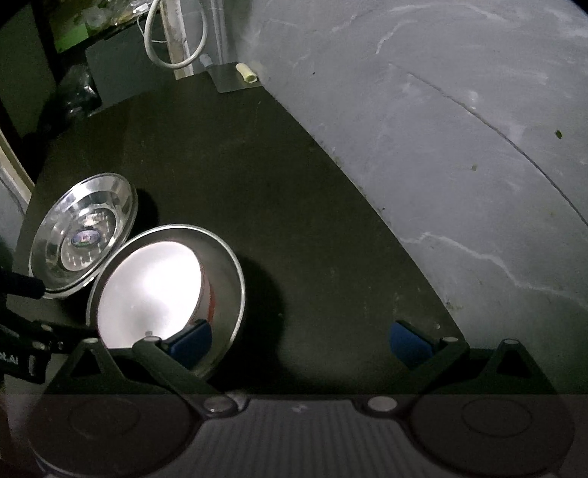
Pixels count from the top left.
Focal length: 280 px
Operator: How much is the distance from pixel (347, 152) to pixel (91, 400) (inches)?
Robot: about 12.1 in
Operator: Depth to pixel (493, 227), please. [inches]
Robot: about 5.9 in
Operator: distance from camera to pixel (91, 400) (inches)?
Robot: about 1.7 in
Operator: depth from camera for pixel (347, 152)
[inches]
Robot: about 11.8 in
